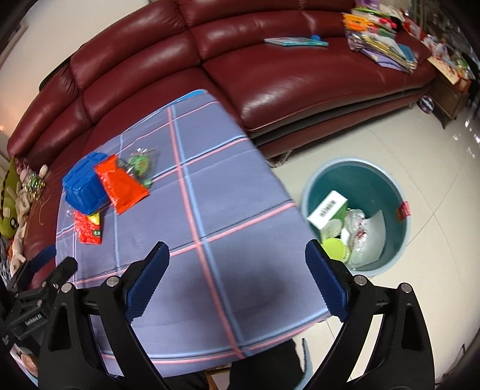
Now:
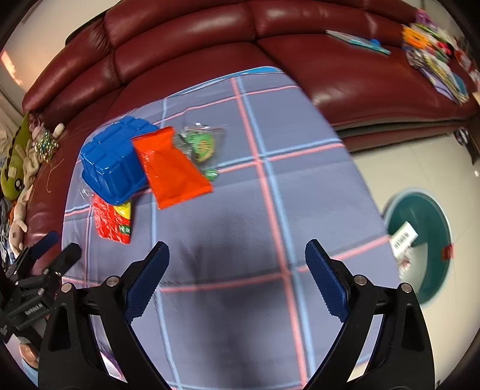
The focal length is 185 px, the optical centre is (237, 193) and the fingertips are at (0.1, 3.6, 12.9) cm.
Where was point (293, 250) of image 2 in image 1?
[202, 226]
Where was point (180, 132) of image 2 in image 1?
[125, 157]
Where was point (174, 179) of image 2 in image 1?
[123, 190]
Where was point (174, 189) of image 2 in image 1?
[124, 197]
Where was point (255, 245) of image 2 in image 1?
[176, 227]
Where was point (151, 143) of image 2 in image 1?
[104, 167]
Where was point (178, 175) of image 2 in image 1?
[124, 187]
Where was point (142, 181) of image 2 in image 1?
[106, 197]
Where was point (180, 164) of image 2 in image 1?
[124, 178]
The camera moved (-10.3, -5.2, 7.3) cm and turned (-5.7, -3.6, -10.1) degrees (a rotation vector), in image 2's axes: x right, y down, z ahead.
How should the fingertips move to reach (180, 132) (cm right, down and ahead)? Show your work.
Match in image 1: (125, 157)
Lens distortion: too large to triangulate
Depth ≈ 31.1 cm
Right of the camera ≈ -10.4 cm
Down from the camera ≈ -10.9 cm
From the fingertips = (right, down, depth) - fingertips = (-10.4, -10.9, 31.1) - (0.1, 3.6, 12.9) = (-10.5, -14.5, 18.2) cm
Between the fingers? no
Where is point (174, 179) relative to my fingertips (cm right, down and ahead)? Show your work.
Match in image 1: (123, 190)
Lens distortion: too large to triangulate
Depth ≈ 22.9 cm
Right of the camera ≈ -8.2 cm
Down from the camera ≈ -1.8 cm
From the fingertips = (right, down, depth) - fingertips = (-8.2, -1.8, 22.9) - (0.1, 3.6, 12.9) = (-8.3, -5.4, 10.0) cm
Between the fingers? no
